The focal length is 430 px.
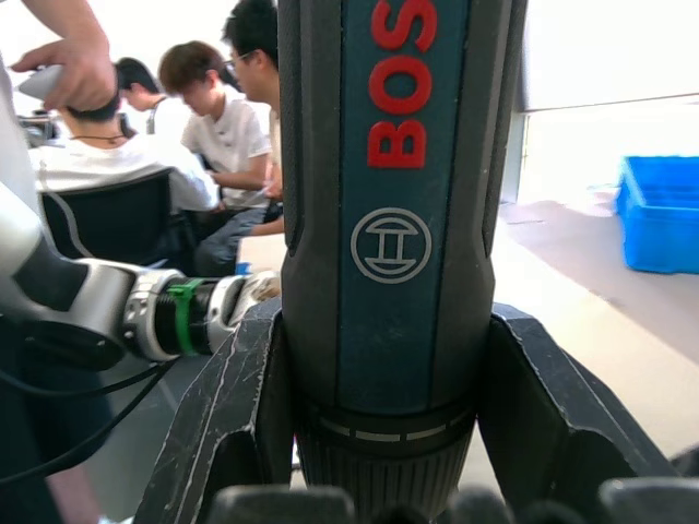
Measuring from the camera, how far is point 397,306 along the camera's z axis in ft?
0.210

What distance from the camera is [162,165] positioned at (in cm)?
117.7

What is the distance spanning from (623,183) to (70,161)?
1.202m

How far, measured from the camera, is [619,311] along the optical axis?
41.8 cm

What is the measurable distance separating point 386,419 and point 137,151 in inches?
49.65

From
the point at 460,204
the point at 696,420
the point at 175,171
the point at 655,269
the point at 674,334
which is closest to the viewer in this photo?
the point at 460,204

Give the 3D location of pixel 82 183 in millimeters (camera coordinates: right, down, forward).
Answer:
(-680, -200, 1064)

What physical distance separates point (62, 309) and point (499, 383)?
1.040ft

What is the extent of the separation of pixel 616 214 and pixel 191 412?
2.596 feet

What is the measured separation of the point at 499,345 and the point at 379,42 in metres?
0.052

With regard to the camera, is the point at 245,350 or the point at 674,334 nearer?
the point at 245,350

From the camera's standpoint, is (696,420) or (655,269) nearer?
(696,420)

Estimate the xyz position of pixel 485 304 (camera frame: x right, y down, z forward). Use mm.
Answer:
(22, 7, 69)

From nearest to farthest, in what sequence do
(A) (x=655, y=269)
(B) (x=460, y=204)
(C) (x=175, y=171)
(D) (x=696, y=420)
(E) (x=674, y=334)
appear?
(B) (x=460, y=204)
(D) (x=696, y=420)
(E) (x=674, y=334)
(A) (x=655, y=269)
(C) (x=175, y=171)

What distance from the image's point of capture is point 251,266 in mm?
585

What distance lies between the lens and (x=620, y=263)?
0.523 m

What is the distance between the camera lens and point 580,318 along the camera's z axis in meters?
0.413

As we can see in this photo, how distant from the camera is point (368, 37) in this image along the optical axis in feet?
0.182

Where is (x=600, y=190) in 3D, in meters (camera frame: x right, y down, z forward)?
(0.494, -0.142, 0.830)

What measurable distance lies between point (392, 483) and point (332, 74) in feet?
0.232

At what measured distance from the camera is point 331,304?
0.066m

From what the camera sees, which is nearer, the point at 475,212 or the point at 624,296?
the point at 475,212

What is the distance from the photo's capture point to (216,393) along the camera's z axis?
6.2 cm
